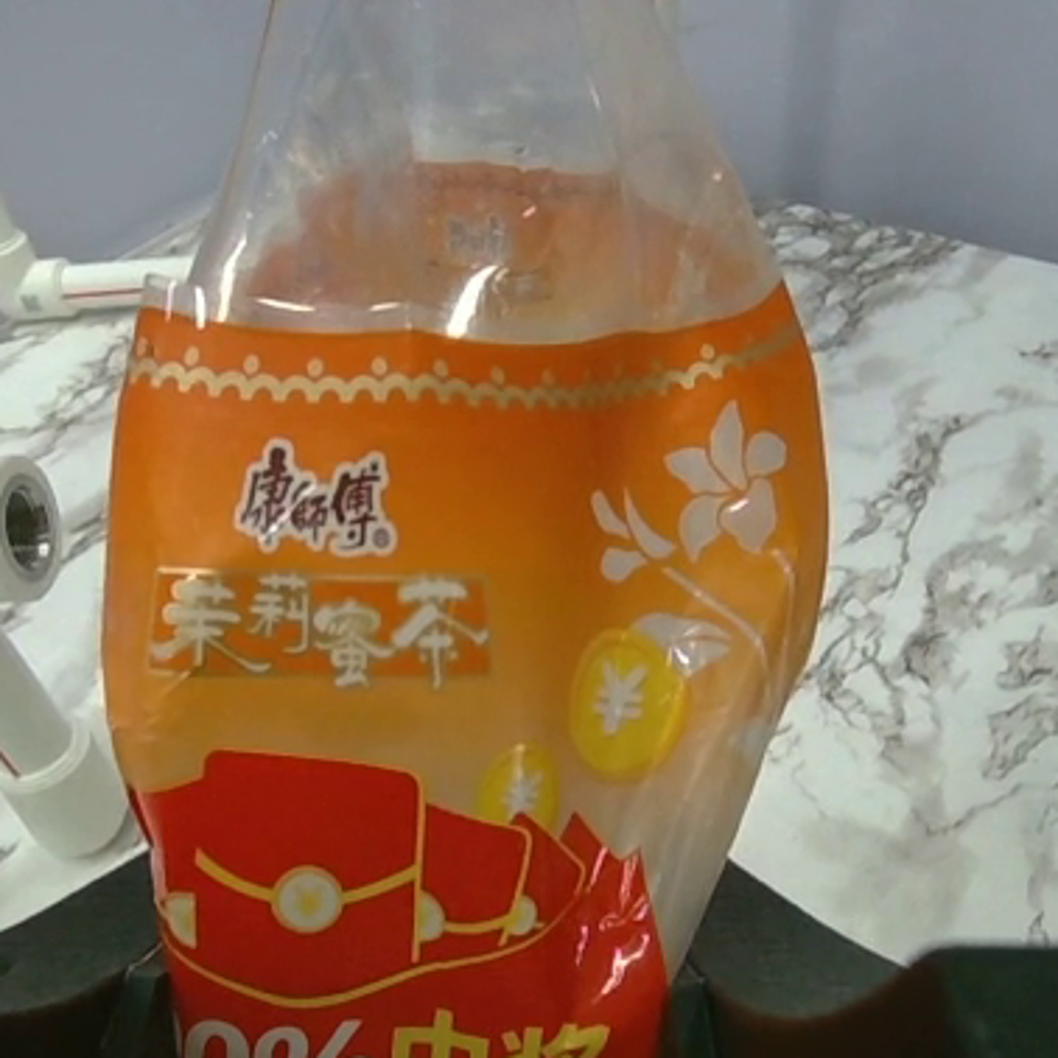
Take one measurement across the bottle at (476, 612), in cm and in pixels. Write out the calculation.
Physical size ≈ 5.1 cm
Edge pixels: (107, 612), (815, 612)
Size in pixels = 815 − 107 = 708 px
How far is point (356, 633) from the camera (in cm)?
6.9
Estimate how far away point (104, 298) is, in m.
0.644
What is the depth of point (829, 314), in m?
0.571
